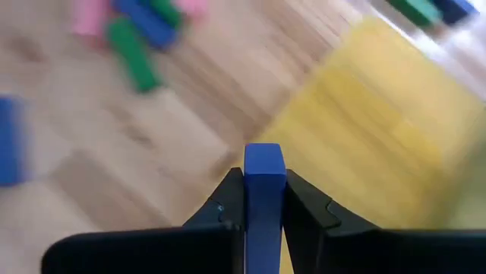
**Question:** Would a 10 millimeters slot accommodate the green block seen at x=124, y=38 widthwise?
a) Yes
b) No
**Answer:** b) No

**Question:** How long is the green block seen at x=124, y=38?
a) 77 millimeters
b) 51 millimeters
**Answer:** a) 77 millimeters

